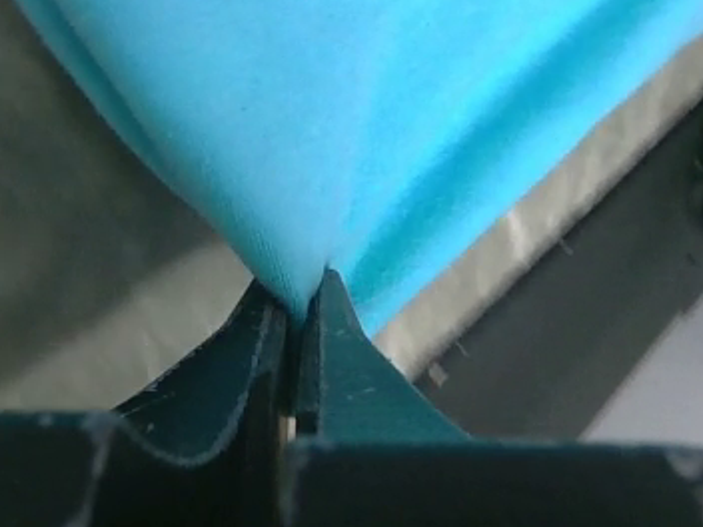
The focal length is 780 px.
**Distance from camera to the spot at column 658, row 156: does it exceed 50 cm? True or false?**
false

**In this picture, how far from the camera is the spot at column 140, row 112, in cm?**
~13.9 cm

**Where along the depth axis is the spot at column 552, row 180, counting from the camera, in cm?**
~28.4 cm

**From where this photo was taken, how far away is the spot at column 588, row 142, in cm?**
~29.5 cm

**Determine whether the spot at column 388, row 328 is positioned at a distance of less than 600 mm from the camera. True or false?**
true

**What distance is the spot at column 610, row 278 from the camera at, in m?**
~0.346 m

